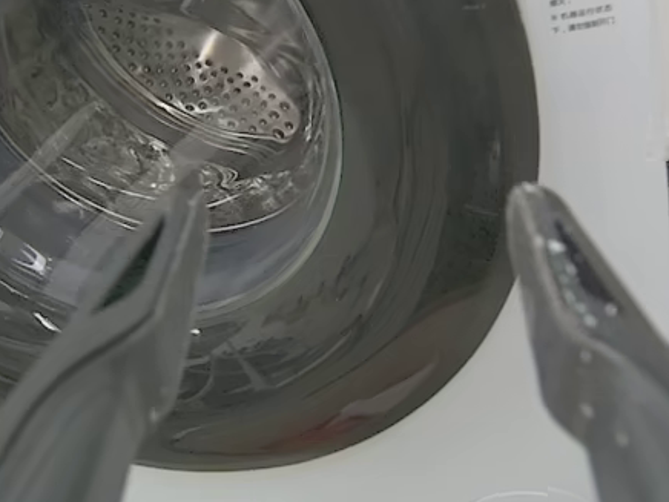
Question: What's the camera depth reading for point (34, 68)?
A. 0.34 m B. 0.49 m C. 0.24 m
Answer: B. 0.49 m

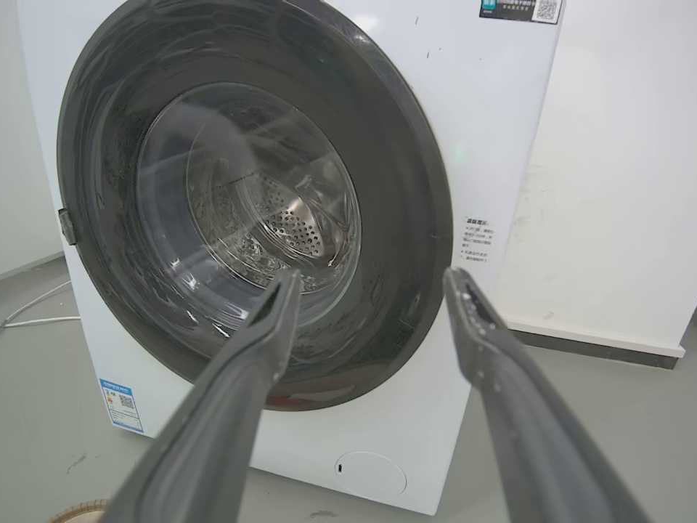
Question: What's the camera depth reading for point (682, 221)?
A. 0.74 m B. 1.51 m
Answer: A. 0.74 m

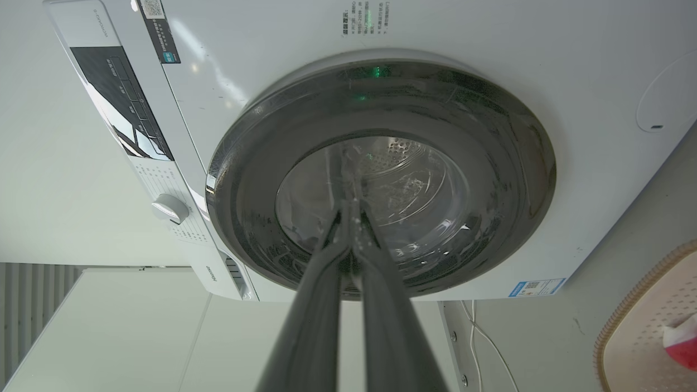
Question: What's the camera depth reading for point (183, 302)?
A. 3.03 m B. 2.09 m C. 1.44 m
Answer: C. 1.44 m

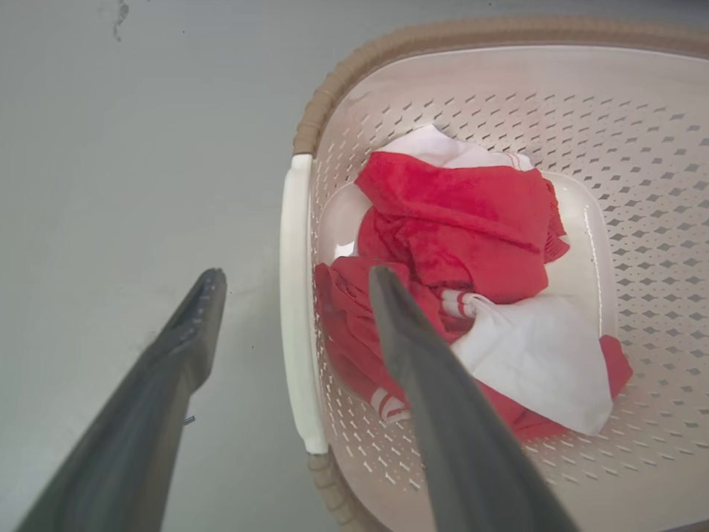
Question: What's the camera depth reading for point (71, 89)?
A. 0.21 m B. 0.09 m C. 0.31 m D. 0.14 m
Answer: C. 0.31 m

